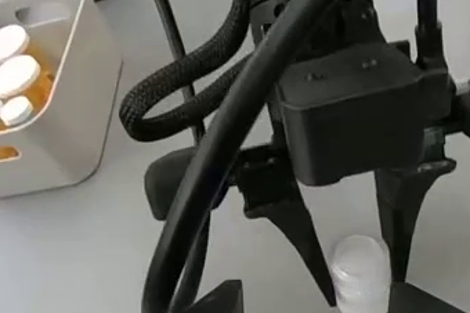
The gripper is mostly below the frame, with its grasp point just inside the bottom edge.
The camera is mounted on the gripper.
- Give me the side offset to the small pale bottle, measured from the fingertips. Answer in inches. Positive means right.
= 1.3
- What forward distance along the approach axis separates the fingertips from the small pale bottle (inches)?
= 4.5
